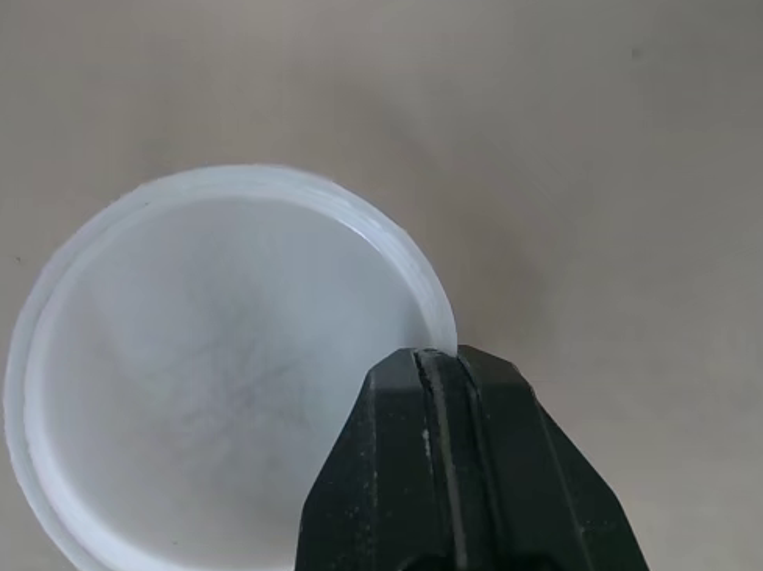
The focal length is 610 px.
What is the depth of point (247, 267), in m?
0.099
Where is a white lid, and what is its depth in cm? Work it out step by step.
Position in the image: (200, 337)
Endpoints: (82, 570), (330, 182)
Size in the image = sqrt((330 - 82)^2 + (570 - 182)^2) = 460 px
Actual size ≈ 7.2 cm
Distance = focal length * actual size / size in the image = 610 * 7.2 / 460 = 9.5 cm
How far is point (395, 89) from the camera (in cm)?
10.6
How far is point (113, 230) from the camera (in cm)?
9.6
